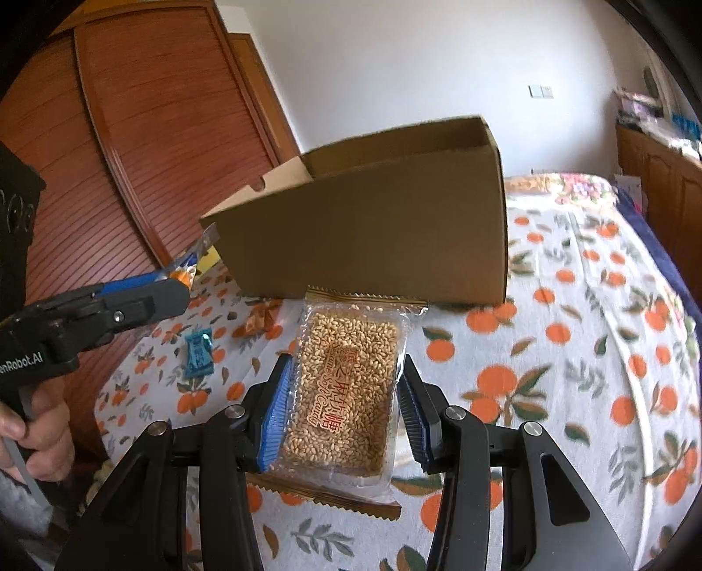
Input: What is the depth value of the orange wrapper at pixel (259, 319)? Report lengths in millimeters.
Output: Approx. 290 millimeters
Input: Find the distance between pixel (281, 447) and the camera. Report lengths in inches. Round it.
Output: Approx. 4 inches
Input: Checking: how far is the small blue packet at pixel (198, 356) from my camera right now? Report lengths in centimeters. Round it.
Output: Approx. 26 centimeters
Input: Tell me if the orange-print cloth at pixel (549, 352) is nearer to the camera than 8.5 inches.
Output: Yes
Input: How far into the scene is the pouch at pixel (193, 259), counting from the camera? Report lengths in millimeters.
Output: Approx. 130 millimeters
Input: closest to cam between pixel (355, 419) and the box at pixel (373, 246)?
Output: Pixel (355, 419)
